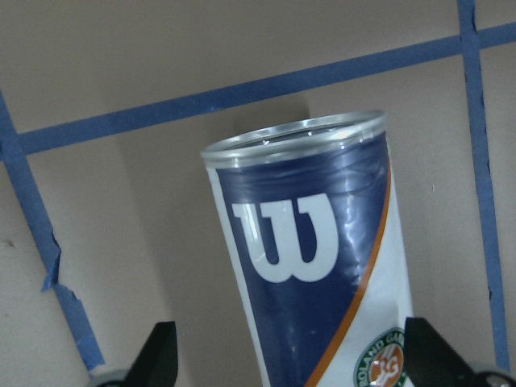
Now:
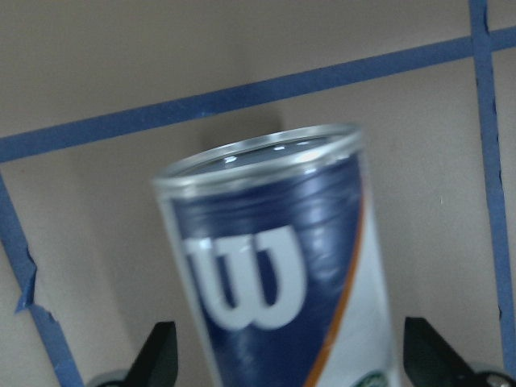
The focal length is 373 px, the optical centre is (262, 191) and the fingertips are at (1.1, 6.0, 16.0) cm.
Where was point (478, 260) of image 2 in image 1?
[469, 244]
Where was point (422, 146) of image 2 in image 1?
[415, 137]
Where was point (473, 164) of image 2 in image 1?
[463, 154]
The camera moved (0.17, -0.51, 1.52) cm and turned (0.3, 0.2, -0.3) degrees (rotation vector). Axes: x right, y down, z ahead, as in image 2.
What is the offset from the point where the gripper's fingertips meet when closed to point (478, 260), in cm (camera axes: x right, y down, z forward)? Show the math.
Match in image 1: (469, 244)
Lens distortion: small
Without the rotation = (469, 244) rotated by (-0.3, -0.2, 0.3) degrees = (467, 247)
Parallax in y = 247 - 260 = -13 px
Pixels from centre = 247 - 191 = 56 px
Depth = (focal length · move down - pixels from centre · move ahead) / parallax = (373 · (-0.51) - 56 · 1.52) / (-13) = (-190.23 - 85.12) / (-13) = -275.35 / (-13) = 21.2 cm
Right of the camera = (x - centre x) · depth / focal length = (478 - 262) · 21.2 / 373 = 12.3 cm
Down from the camera = (y - centre y) · depth / focal length = (260 - 191) · 21.2 / 373 = 3.9 cm
From the fingertips = (right, down, depth) - fingertips = (12.3, 3.9, 21.2) - (1.1, 6.0, 16.0) = (11.2, -2.1, 5.2) cm
Between the fingers? no
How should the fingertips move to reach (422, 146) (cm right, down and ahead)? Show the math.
Match in image 1: (415, 137)
Lens distortion: small
Without the rotation = (415, 137) rotated by (-0.3, -0.2, 0.3) degrees = (414, 140)
Parallax in x = 414 - 422 = -8 px, too small to triangulate
Depth by eye ≈ 18.9 cm
Right of the camera = (x - centre x) · depth / focal length = (422 - 262) · 18.9 / 373 = 8.1 cm
Down from the camera = (y - centre y) · depth / focal length = (146 - 191) · 18.9 / 373 = -2.3 cm
From the fingertips = (right, down, depth) - fingertips = (8.1, -2.3, 18.9) - (1.1, 6.0, 16.0) = (7.0, -8.3, 2.9) cm
Between the fingers? no
